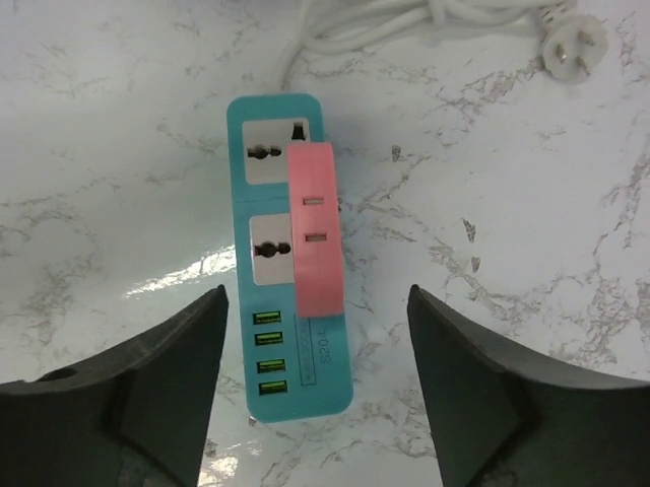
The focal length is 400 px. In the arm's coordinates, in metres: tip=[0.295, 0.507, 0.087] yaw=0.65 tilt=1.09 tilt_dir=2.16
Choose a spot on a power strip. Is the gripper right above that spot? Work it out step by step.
Power strip: at (297, 357)
Going straight down, the gripper lands at: (318, 299)
Gap right in the picture ≈ -0.006 m
Gap up in the picture ≈ -0.023 m
Picture right, in the arm's axes = (cos(yaw), sin(yaw)) = (cos(0.65), sin(0.65)) = (0.796, 0.605)
Picture up, in the arm's axes = (-sin(yaw), cos(yaw)) = (-0.605, 0.796)
Move = gap right × picture right + gap up × picture up = -0.006 × (0.796, 0.605) + (-0.023) × (-0.605, 0.796) = (0.009, -0.022) m
New position = tip + move = (0.295, 0.507) + (0.009, -0.022) = (0.304, 0.485) m
Length of the move = √(0.009² + (-0.022)²) = 0.024 m
Lined up (within 0.02 m)? 0.024 ≥ 0.02, so no
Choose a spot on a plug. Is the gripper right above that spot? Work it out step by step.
Plug: at (574, 48)
Going straight down, the gripper lands at: (318, 299)
Gap right in the picture ≈ 0.159 m
Gap up in the picture ≈ 0.155 m
Picture right, in the arm's axes = (cos(yaw), sin(yaw)) = (cos(0.65), sin(0.65)) = (0.796, 0.605)
Picture up, in the arm's axes = (-sin(yaw), cos(yaw)) = (-0.605, 0.796)
Move = gap right × picture right + gap up × picture up = 0.159 × (0.796, 0.605) + 0.155 × (-0.605, 0.796) = (0.033, 0.220) m
New position = tip + move = (0.295, 0.507) + (0.033, 0.220) = (0.328, 0.727) m
Length of the move = √(0.033² + 0.220²) = 0.222 m
Lined up (within 0.02 m)? 0.222 ≥ 0.02, so no
